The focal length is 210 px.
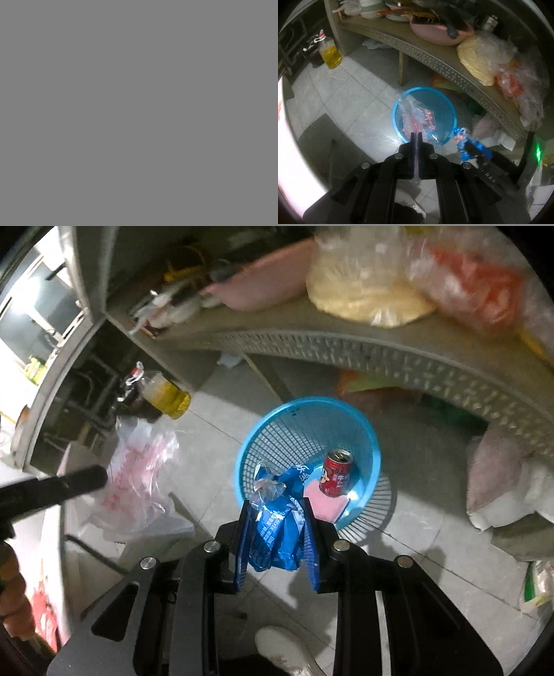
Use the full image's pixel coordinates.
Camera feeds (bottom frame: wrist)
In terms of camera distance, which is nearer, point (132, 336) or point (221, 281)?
point (221, 281)

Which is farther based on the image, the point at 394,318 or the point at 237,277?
the point at 237,277

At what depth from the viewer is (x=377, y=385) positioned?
41.8 centimetres

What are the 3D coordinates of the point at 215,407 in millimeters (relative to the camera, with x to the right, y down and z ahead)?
(-259, -205, 881)

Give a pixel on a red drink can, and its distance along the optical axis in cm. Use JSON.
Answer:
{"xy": [337, 472], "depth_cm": 41.7}

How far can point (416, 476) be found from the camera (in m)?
0.406

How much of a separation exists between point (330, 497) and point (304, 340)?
329mm

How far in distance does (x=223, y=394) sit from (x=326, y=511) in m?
0.686

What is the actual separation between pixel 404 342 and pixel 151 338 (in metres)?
0.969

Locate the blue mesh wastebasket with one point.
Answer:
[309, 459]

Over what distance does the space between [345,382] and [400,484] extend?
265 mm

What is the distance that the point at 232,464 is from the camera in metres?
0.689

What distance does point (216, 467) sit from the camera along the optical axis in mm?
719

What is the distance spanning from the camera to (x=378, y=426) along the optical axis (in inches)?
19.61

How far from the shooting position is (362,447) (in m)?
0.356

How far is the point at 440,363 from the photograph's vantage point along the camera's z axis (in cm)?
14.2

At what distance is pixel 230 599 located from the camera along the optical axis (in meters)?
0.486

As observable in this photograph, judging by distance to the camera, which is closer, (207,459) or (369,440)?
(369,440)

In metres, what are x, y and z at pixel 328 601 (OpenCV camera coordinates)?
(0.120, 0.329, 0.386)

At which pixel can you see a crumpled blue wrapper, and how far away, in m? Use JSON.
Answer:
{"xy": [277, 533], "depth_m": 0.100}
